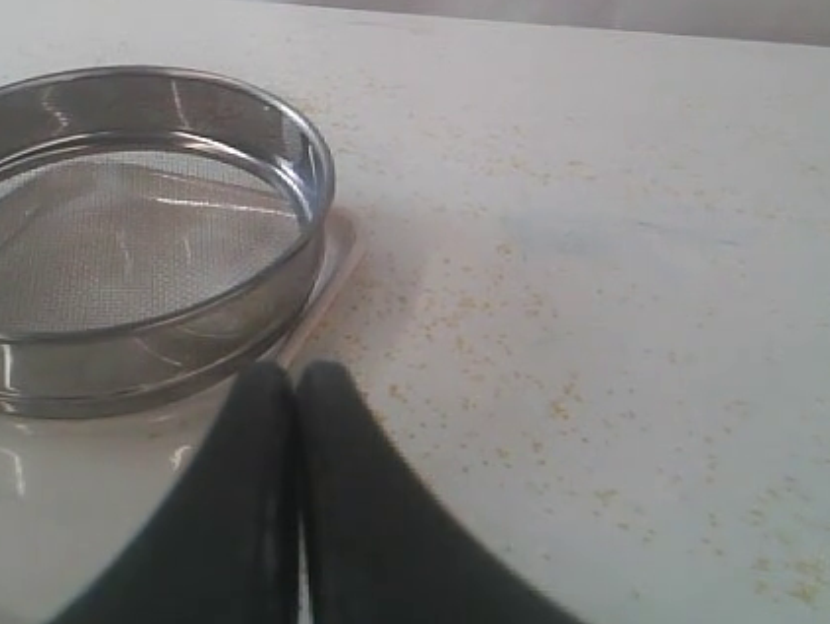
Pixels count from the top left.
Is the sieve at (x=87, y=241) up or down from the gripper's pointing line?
It's down.
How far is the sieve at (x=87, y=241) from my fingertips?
370 millimeters, roughly.
